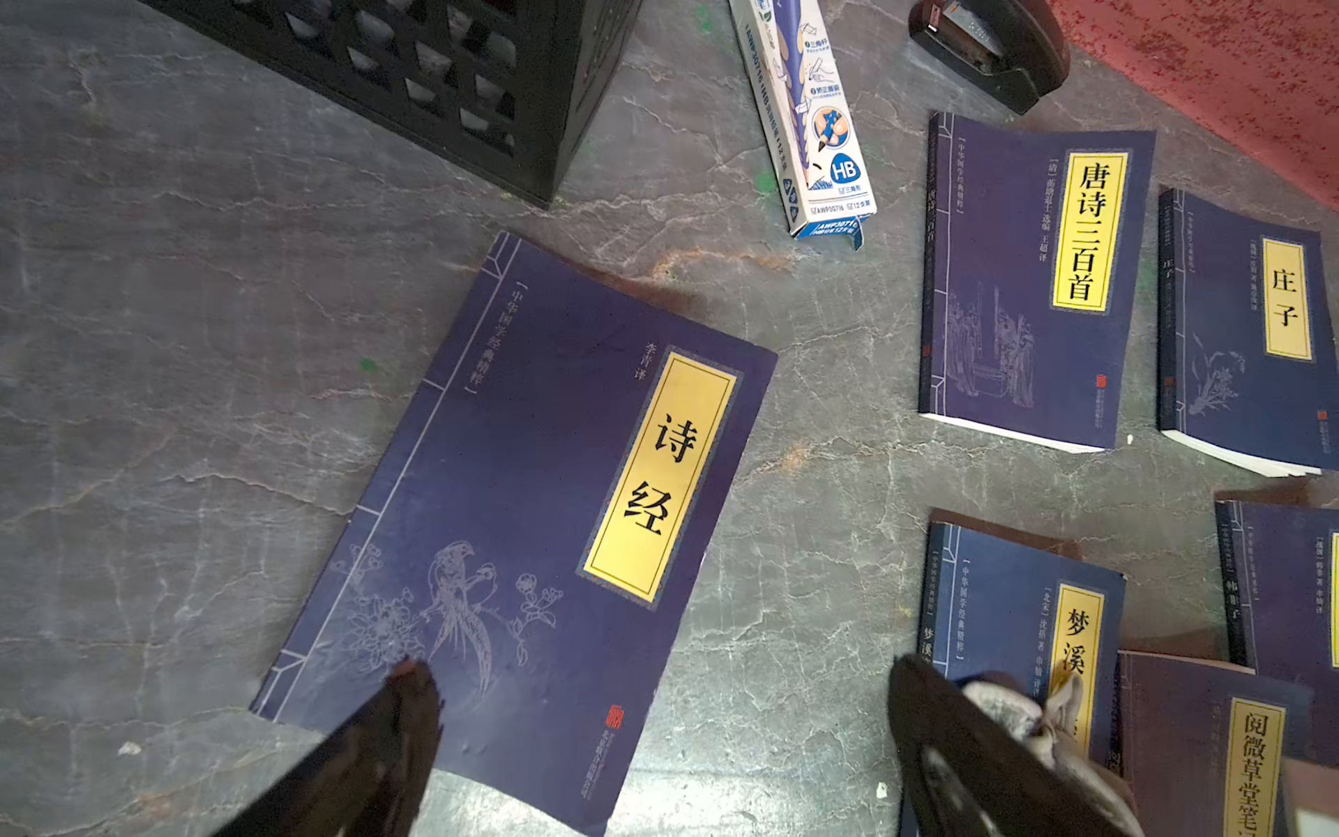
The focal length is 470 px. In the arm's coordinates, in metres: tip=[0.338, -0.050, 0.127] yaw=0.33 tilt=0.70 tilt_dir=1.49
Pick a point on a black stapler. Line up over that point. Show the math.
Black stapler: pixel (992, 44)
Going straight down, the gripper lands at: (588, 593)
Error right in the image: about 0.256 m
Error up in the image: about 0.307 m
Image right, in the arm's axes = (cos(yaw), sin(yaw)) = (cos(0.33), sin(0.33)) = (0.946, 0.324)
Image up, in the arm's axes = (-sin(yaw), cos(yaw)) = (-0.324, 0.946)
Move = error right * image right + error up * image up = 0.256 * (0.946, 0.324) + 0.307 * (-0.324, 0.946) = (0.143, 0.373) m
Target = tip + move = (0.338, -0.050) + (0.143, 0.373) = (0.481, 0.323) m
Length of the move = sqrt(0.143^2 + 0.373^2) = 0.399 m
Lined up already (within 0.02 m)? 0.399 >= 0.02, so no
